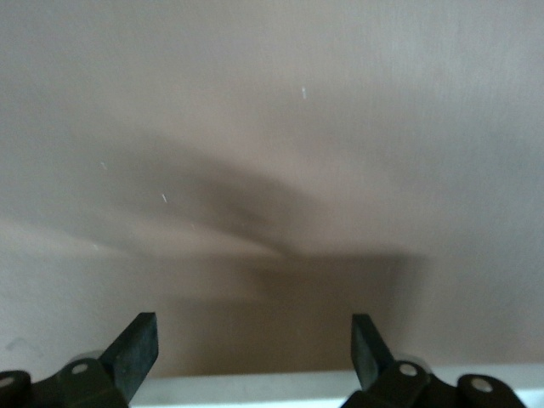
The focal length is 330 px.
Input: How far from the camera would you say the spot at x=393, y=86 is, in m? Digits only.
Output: 0.157
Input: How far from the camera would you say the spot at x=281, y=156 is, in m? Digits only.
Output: 0.174
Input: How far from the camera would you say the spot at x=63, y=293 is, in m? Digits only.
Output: 0.221
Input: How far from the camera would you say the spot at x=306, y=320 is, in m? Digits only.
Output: 0.237
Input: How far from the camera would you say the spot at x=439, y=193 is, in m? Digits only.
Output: 0.186
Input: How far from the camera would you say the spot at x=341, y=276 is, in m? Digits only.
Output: 0.216
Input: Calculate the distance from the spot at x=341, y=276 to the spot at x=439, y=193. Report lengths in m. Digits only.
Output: 0.079
